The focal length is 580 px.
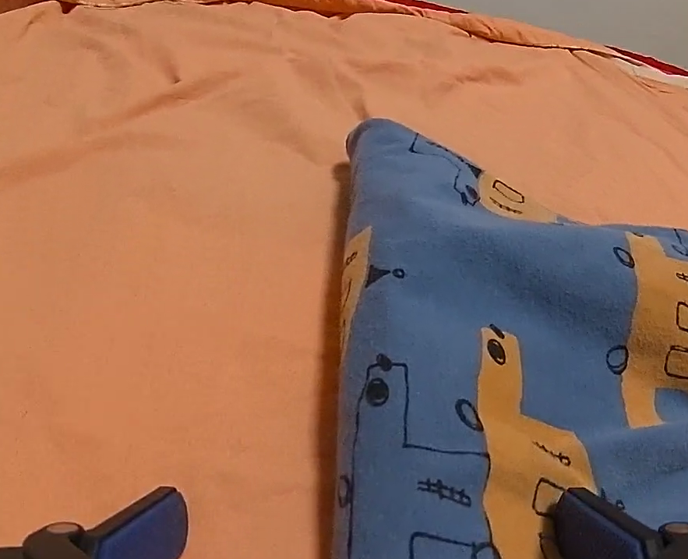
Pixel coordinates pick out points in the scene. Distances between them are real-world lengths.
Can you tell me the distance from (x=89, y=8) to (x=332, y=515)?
1.829 feet

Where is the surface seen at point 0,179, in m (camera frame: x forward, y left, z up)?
(0.258, 0.177, 0.056)

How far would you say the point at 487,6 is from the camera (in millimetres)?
1553

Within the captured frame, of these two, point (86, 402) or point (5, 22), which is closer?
point (86, 402)

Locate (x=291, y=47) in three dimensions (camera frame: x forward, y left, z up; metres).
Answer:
(0.448, 0.045, 0.192)

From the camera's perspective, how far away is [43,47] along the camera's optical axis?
1.330 feet

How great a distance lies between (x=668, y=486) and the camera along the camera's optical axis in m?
0.16

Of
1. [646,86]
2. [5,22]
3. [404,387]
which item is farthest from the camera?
[646,86]

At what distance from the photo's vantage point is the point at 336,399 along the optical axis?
0.612ft

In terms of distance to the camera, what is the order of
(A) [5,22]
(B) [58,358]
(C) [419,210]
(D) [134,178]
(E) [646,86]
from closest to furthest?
(B) [58,358] < (C) [419,210] < (D) [134,178] < (A) [5,22] < (E) [646,86]

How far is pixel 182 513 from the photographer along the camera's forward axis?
13.4 cm

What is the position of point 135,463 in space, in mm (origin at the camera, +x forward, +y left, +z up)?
(157, 62, -53)

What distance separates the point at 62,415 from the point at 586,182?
330mm

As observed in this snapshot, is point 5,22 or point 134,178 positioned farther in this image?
point 5,22

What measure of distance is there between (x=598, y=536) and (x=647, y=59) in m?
0.93

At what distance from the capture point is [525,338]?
184mm

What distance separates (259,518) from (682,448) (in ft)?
0.47

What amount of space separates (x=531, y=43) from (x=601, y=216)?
16.01 inches

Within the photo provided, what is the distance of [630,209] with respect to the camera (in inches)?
13.46

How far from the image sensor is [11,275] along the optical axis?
20.8 centimetres

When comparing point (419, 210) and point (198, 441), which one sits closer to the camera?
point (198, 441)

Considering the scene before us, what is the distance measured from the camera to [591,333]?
19.0 centimetres

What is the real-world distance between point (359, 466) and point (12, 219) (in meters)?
0.20
